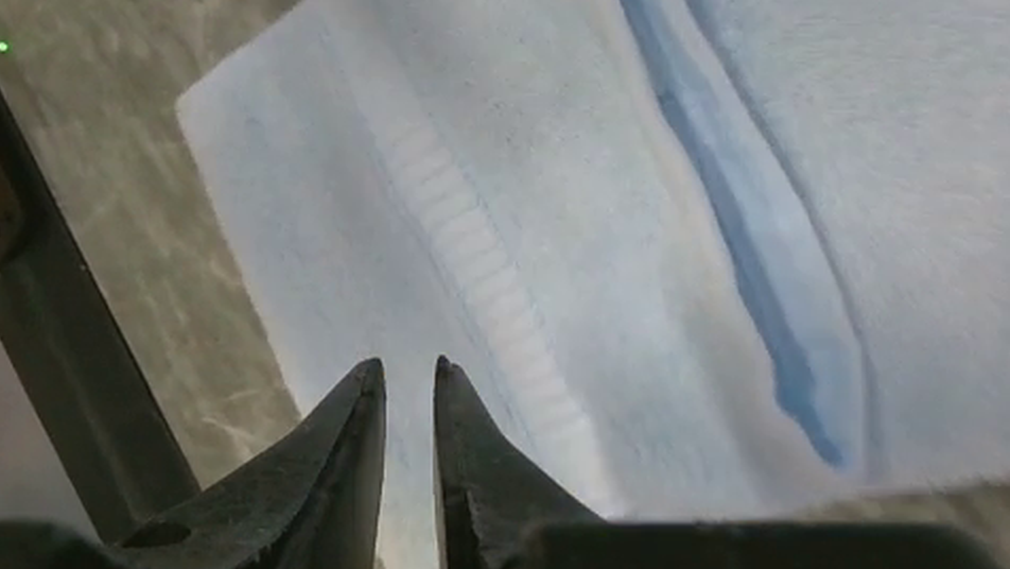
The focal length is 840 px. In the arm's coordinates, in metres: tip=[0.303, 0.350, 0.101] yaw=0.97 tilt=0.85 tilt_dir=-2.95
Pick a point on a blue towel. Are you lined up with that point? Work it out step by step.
Blue towel: pixel (690, 122)
Going straight down, the gripper lands at: (620, 274)
Offset right in the picture ~ 0.015 m
Offset up in the picture ~ 0.040 m
Picture right, in the arm's axes = (cos(yaw), sin(yaw)) = (cos(0.97), sin(0.97)) = (0.565, 0.825)
Picture up, in the arm's axes = (-sin(yaw), cos(yaw)) = (-0.825, 0.565)
Move = offset right * picture right + offset up * picture up = 0.015 * (0.565, 0.825) + 0.040 * (-0.825, 0.565) = (-0.025, 0.035) m
Target = tip + move = (0.303, 0.350) + (-0.025, 0.035) = (0.278, 0.385) m
Distance to move = sqrt((-0.025)**2 + 0.035**2) = 0.043 m
Lined up (within 0.02 m)? 0.043 >= 0.02, so no
